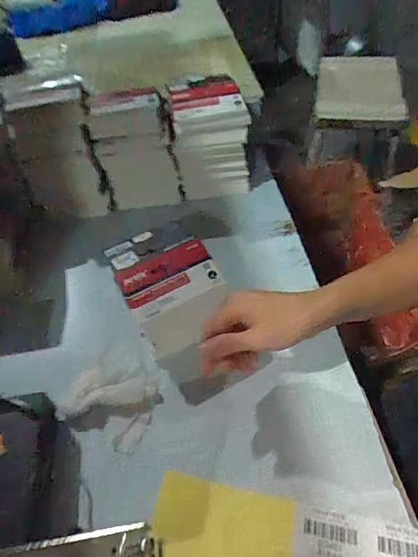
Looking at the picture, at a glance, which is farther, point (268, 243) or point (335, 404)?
point (268, 243)

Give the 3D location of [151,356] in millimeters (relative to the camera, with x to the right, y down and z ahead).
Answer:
(-65, 88, 465)

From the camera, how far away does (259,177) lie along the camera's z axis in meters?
0.649

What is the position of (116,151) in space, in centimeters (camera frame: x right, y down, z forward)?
(-12.8, -17.6, 56.9)

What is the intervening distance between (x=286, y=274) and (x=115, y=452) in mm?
303

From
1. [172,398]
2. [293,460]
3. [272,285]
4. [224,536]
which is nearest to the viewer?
[224,536]

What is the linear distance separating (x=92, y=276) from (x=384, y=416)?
38.7 centimetres

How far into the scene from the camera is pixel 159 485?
0.378 metres

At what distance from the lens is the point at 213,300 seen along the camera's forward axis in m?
0.444

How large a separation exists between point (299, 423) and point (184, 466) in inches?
4.75

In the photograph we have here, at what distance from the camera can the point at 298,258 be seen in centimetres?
55.5

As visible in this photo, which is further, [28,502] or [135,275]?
[135,275]

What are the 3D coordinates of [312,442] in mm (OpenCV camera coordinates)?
(101, 160, 399)

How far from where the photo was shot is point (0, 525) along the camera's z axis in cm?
33.6

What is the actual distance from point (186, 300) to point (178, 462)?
0.521 feet

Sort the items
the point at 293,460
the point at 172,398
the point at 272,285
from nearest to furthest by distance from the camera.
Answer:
the point at 293,460 < the point at 172,398 < the point at 272,285

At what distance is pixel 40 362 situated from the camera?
0.487 meters

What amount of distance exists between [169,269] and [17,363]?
0.218 metres

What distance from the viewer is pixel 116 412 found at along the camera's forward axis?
16.81 inches

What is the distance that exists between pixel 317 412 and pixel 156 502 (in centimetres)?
17.7

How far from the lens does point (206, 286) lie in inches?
17.33

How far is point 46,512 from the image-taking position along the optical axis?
1.172ft

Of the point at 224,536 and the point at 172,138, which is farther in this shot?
the point at 172,138
